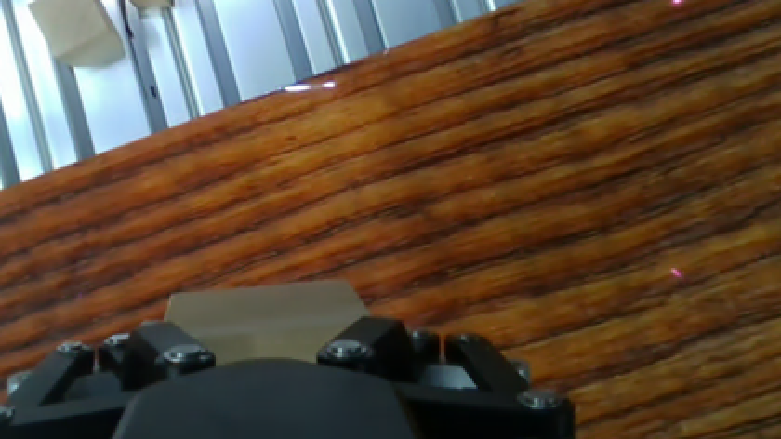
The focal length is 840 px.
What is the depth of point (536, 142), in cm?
42.4
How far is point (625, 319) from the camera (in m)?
0.41
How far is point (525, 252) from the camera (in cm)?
41.8
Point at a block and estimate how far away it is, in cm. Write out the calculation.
Location: (71, 13)
Opposite edges: (47, 44), (107, 14)
Size in the image = sqrt((107 - 47)**2 + (44 - 14)**2) = 67 px
Physical size ~ 3.3 cm
Depth = focal length * physical size / size in the image = 840 * 3.3 / 67 = 41.4 cm
